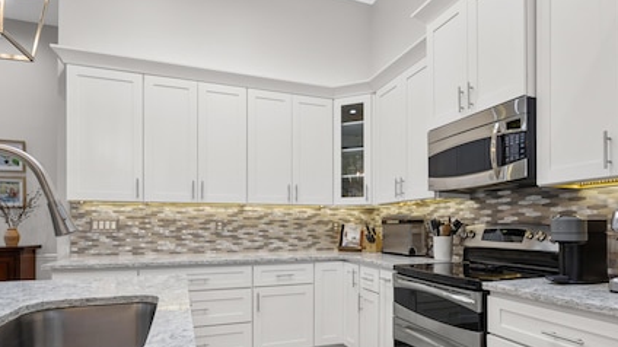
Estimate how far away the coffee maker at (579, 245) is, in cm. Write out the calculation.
Edges: (576, 216), (576, 284)
Physical span ≈ 30.9 cm
Span in pixels = 284 - 216 = 68 px
Focal length ≈ 420 px
Distance from the camera = focal length × physical span / span in pixels = 420 × 30.9 / 68 = 190.9 cm
